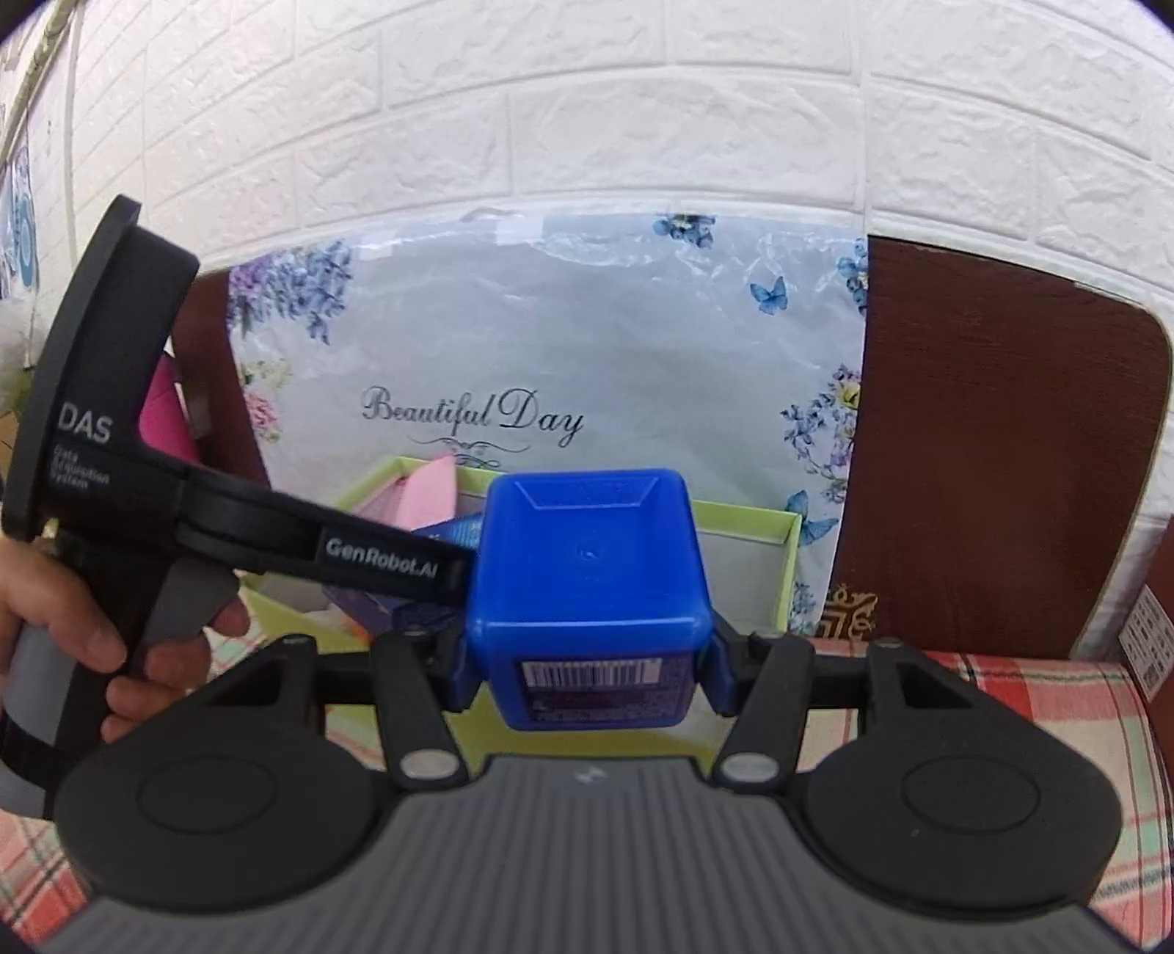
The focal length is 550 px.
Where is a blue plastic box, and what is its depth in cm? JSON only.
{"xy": [587, 579], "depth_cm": 11.0}
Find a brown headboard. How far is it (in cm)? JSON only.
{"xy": [1006, 456], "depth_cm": 23.1}
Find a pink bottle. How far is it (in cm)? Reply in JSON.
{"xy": [166, 410], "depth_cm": 42.7}
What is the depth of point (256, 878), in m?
0.033
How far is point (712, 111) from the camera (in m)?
0.233
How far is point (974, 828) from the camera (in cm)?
3.7
